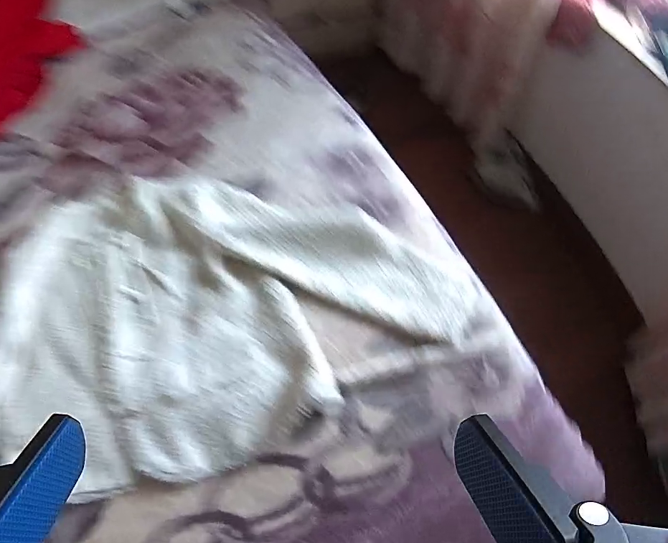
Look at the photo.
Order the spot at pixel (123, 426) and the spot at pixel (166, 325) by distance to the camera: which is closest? the spot at pixel (123, 426)
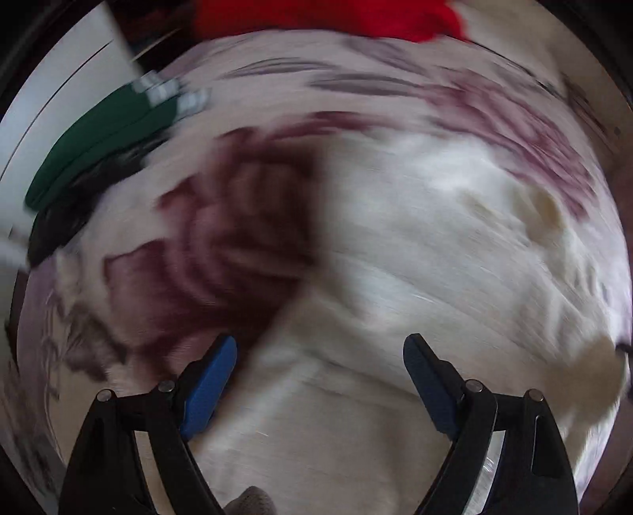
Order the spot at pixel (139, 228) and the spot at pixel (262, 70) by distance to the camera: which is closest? the spot at pixel (139, 228)
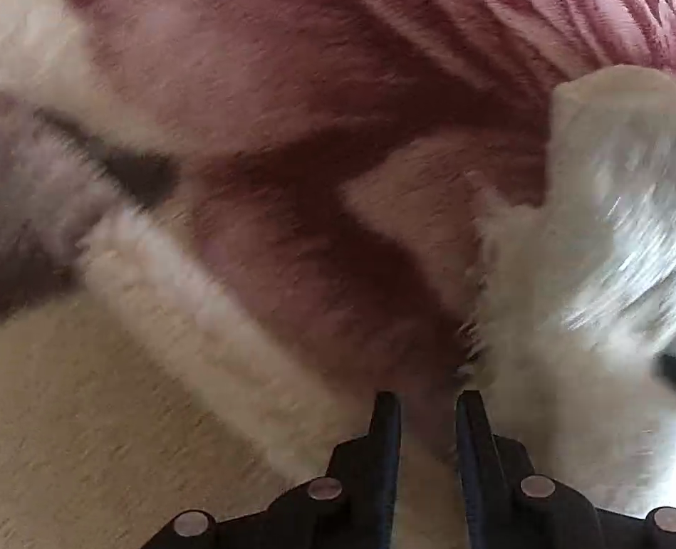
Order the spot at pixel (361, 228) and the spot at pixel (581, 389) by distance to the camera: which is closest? the spot at pixel (581, 389)
